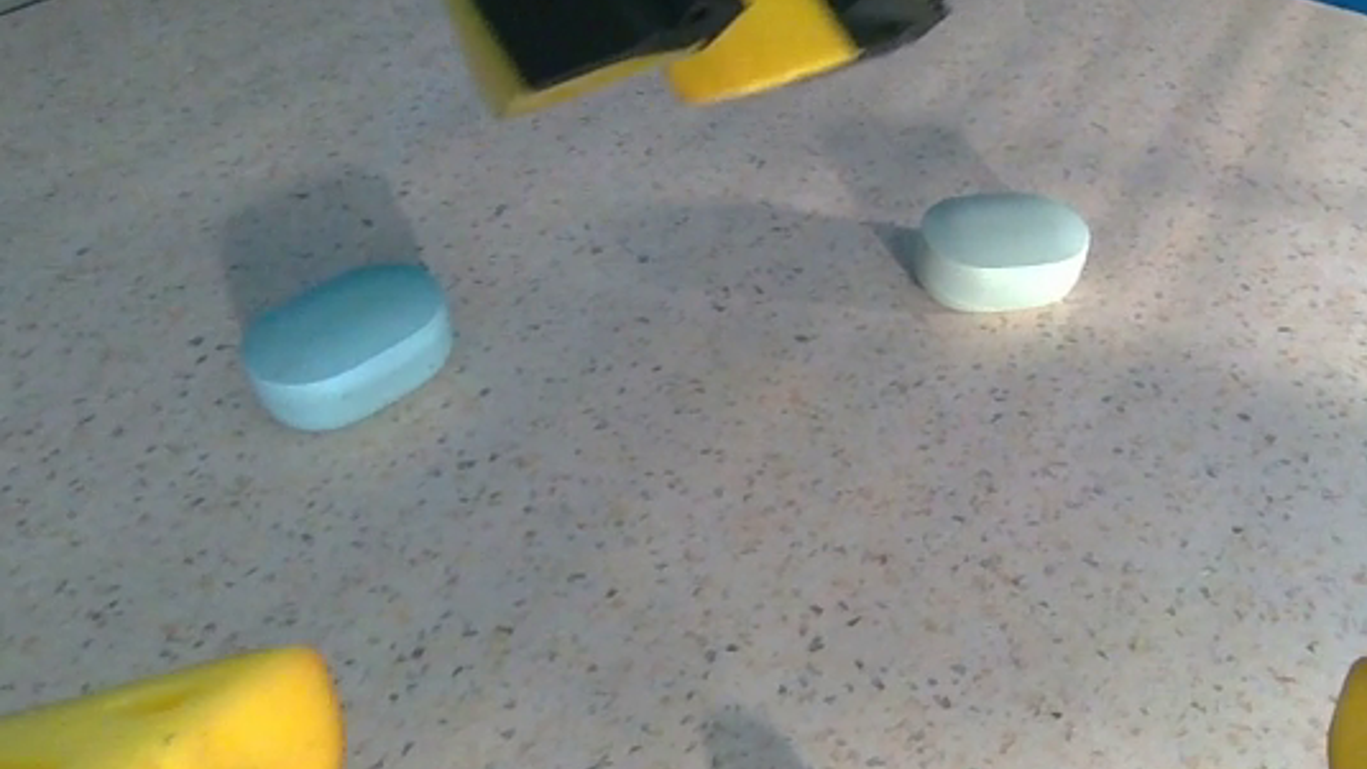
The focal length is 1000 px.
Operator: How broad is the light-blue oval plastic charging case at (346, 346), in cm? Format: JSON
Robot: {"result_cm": 5.7}
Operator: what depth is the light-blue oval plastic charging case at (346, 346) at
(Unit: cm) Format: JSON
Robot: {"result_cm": 28.1}
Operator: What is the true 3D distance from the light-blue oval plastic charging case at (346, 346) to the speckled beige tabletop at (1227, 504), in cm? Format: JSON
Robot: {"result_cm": 25.8}
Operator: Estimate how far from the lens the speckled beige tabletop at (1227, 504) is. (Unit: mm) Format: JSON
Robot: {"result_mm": 291}
